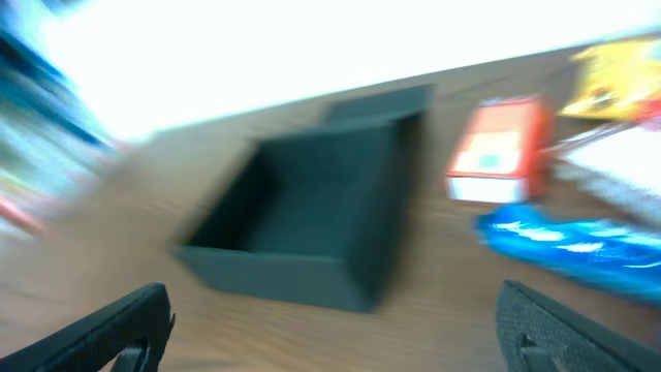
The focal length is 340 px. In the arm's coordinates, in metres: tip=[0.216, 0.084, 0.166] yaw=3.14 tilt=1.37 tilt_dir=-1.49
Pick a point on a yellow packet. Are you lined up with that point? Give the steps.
Yellow packet: pixel (621, 81)
Spot straight below the gripper: below the image
Offset right in the image ~ 0.263 m
Offset up in the image ~ 0.280 m
Image right, in the arm's axes = (cos(yaw), sin(yaw)) = (cos(3.14), sin(3.14)) = (-1.000, 0.002)
Image up, in the arm's axes = (-sin(yaw), cos(yaw)) = (-0.002, -1.000)
Move = offset right * image right + offset up * image up = 0.263 * (-1.000, 0.002) + 0.280 * (-0.002, -1.000) = (-0.264, -0.279) m
Target = tip + move = (0.216, 0.084) + (-0.264, -0.279) = (-0.048, -0.195) m
Length of the move = sqrt((-0.264)**2 + (-0.279)**2) = 0.384 m
Lined up (within 0.02 m)? 0.384 >= 0.02, so no
